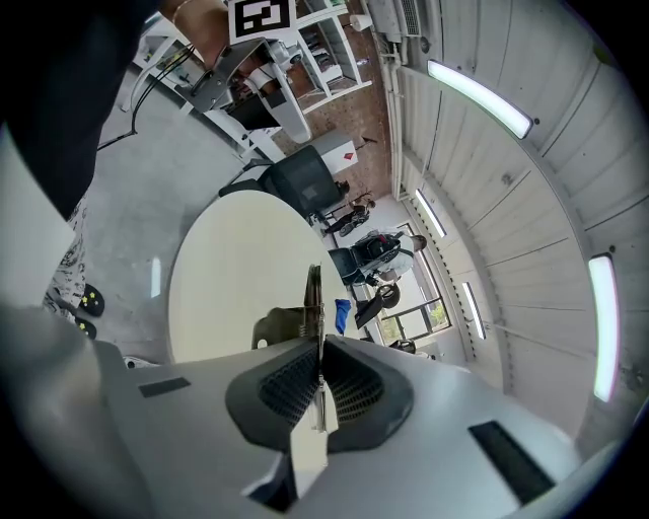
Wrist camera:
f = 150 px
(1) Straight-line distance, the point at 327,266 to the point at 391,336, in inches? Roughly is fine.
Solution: 178 inches.
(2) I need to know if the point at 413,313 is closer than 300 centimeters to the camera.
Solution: No.
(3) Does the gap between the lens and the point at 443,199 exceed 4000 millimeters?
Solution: No.
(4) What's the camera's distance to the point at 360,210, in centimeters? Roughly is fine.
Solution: 377 centimeters.
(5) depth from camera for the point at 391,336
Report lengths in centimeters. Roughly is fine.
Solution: 422 centimeters.
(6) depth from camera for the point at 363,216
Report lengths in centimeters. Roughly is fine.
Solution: 381 centimeters.
